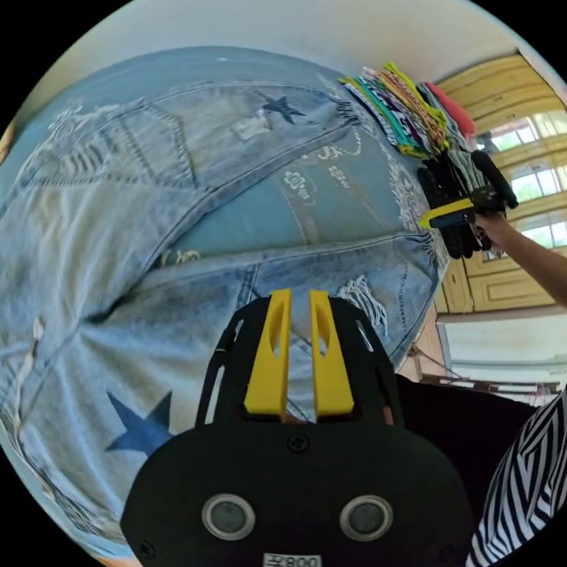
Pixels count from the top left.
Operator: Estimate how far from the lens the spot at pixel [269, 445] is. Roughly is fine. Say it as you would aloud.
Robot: four centimetres
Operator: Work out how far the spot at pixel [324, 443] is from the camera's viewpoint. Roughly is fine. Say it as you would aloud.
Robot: four centimetres
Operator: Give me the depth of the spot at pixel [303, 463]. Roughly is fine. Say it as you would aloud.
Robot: four centimetres
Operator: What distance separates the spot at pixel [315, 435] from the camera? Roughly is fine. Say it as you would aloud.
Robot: four centimetres
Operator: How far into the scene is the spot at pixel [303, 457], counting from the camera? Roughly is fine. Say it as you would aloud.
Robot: four centimetres
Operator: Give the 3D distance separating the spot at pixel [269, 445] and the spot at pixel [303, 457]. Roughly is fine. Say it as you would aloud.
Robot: one centimetre
